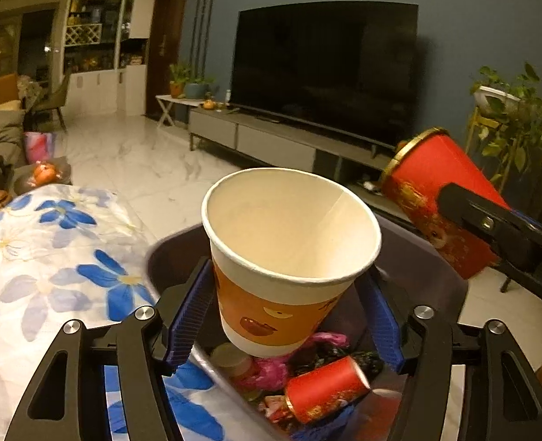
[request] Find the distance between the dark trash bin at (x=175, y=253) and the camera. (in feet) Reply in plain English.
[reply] Depth: 0.7 ft.
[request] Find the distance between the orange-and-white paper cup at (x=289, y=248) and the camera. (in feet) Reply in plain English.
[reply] Depth: 0.4 ft.
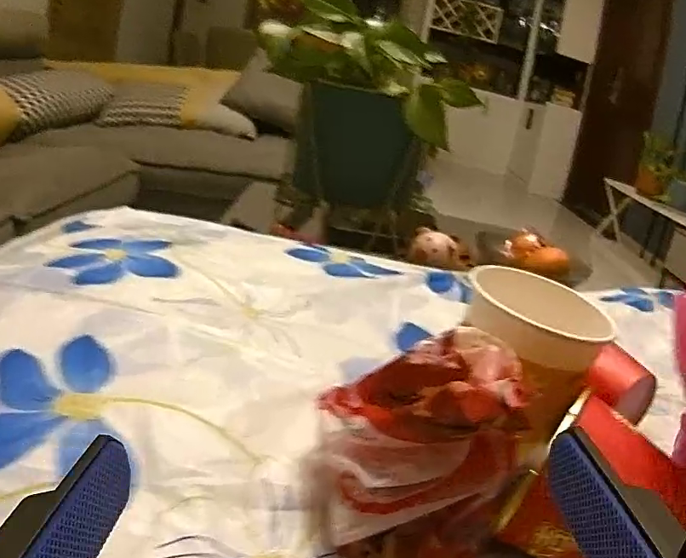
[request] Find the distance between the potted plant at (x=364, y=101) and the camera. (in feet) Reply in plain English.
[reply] Depth: 1.9 ft.
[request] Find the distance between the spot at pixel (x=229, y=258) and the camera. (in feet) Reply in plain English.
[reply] Depth: 1.2 ft.
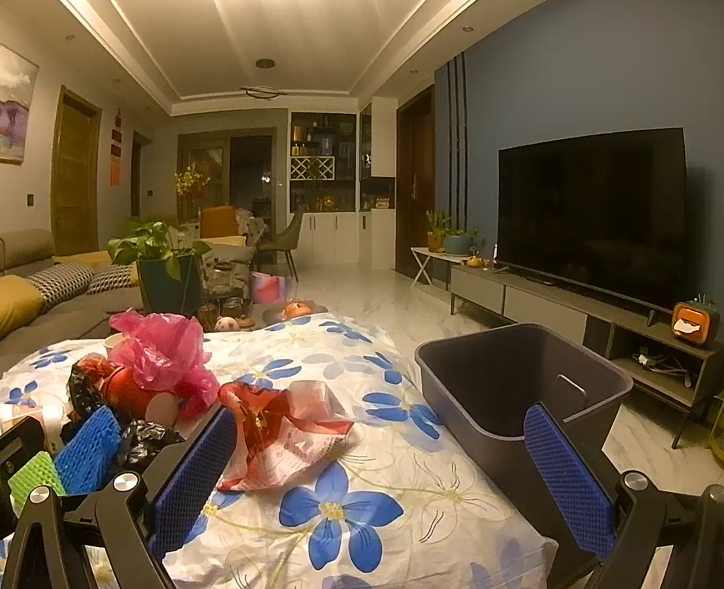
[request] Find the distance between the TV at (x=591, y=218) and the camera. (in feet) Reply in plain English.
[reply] Depth: 4.9 ft.
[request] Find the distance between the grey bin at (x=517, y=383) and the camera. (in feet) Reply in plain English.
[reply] Depth: 1.7 ft.
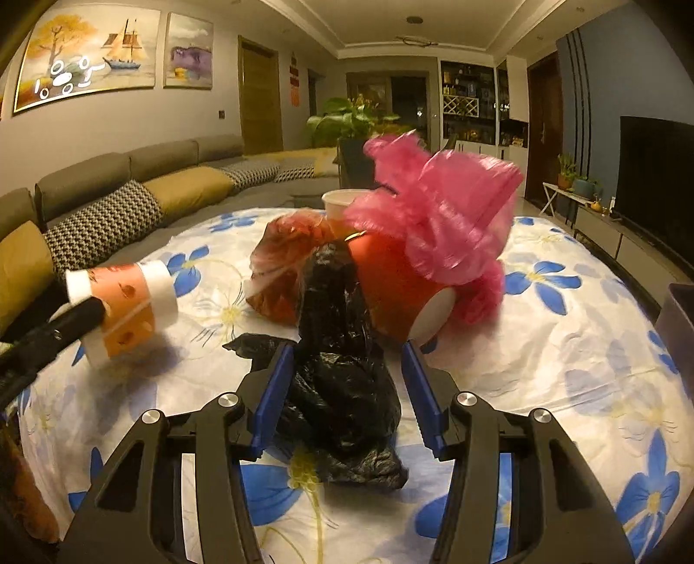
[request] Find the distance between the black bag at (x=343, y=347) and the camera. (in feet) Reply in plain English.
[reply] Depth: 0.4 ft.
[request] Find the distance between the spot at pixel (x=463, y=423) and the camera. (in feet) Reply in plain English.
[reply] Depth: 0.2 ft.
